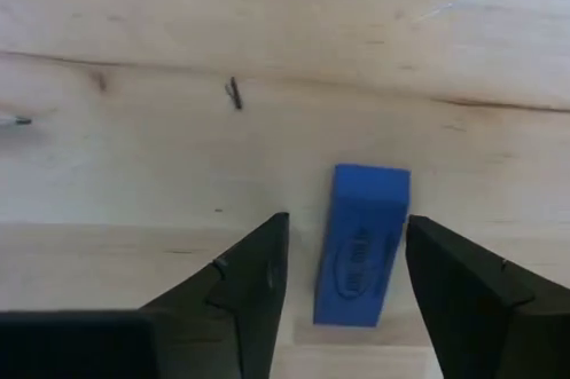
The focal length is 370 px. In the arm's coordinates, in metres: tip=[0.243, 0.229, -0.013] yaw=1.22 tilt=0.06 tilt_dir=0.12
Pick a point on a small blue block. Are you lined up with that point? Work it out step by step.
Small blue block: at (361, 245)
Spot straight below the gripper: (354, 233)
Gap right in the picture ~ 0.002 m
Gap up in the picture ~ -0.002 m
Picture right, in the arm's axes = (cos(yaw), sin(yaw)) = (cos(1.22), sin(1.22)) = (0.344, 0.939)
Picture up, in the arm's axes = (-sin(yaw), cos(yaw)) = (-0.939, 0.344)
Move = gap right * picture right + gap up * picture up = 0.002 * (0.344, 0.939) + (-0.002) * (-0.939, 0.344) = (0.003, 0.001) m
New position = tip + move = (0.243, 0.229) + (0.003, 0.001) = (0.246, 0.230) m
Distance to move = sqrt(0.003**2 + 0.001**2) = 0.003 m
Lined up (within 0.02 m)? 0.003 < 0.02, so yes
